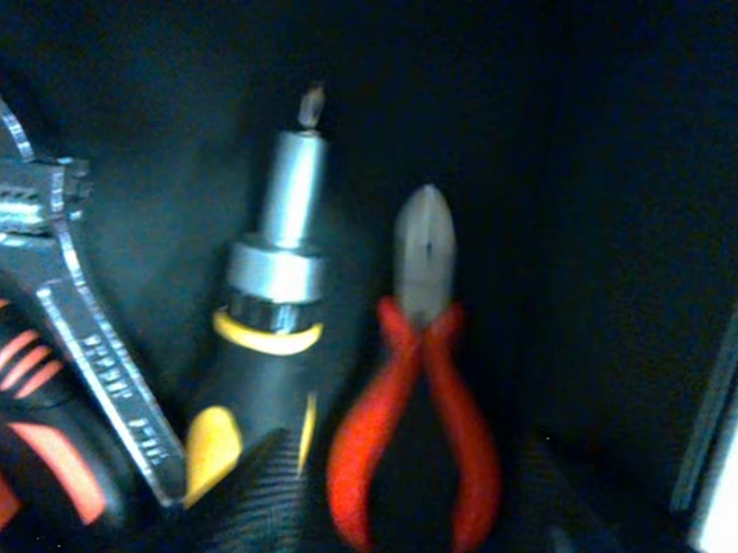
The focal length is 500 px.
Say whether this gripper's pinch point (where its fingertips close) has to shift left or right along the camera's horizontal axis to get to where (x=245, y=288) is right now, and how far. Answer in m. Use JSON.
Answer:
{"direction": "left", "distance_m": 0.035}

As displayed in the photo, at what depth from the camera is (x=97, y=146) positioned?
12.4 cm

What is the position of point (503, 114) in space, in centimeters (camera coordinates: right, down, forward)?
(3.2, -3.8, 11.6)

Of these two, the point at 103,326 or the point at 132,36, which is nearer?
the point at 132,36

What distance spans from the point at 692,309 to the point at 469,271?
0.075 metres

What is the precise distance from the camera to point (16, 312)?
13.3cm

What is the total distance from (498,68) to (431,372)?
7.9 cm

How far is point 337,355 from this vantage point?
142 mm

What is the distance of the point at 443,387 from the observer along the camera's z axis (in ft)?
0.443

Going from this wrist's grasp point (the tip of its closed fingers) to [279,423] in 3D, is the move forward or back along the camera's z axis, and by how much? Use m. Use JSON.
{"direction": "forward", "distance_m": 0.028}

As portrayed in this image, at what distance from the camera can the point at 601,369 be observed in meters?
0.083

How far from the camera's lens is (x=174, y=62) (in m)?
0.116

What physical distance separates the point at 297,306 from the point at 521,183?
0.204 feet

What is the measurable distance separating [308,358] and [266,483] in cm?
5.1

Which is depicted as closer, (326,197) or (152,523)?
(326,197)

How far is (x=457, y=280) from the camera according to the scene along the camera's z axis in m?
0.132

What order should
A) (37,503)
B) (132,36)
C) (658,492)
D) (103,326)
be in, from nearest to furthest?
(658,492), (132,36), (103,326), (37,503)

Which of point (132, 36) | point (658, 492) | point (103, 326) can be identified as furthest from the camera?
point (103, 326)

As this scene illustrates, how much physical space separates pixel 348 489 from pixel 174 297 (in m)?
0.072

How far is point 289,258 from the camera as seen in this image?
0.365 feet

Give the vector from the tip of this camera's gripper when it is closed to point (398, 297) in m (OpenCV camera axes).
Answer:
(0.000, -0.028, 0.038)

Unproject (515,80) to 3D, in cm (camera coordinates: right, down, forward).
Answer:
(3.4, -4.5, 11.3)

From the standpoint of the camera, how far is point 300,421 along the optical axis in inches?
5.04

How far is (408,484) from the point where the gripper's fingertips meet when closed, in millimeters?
66

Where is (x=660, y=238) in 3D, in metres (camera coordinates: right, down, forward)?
(0.041, -0.005, 0.066)

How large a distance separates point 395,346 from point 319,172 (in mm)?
51
